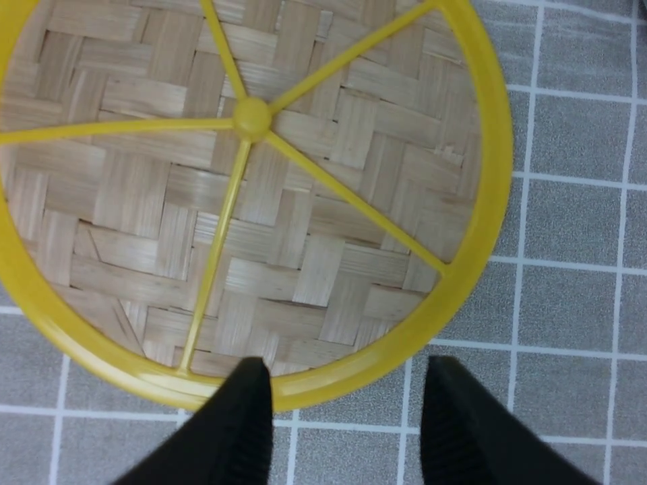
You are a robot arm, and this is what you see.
> What's the depth of the point at (249, 85) in this frame?
~22.7 cm
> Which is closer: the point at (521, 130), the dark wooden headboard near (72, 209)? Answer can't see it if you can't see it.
can't see it
> closer one? the point at (121, 220) / the point at (533, 250)
the point at (121, 220)
> Where in the image do you see the lid, and how far from the camera (in cm)? Answer can't see it if you can't see it.
(281, 221), 22.8 cm
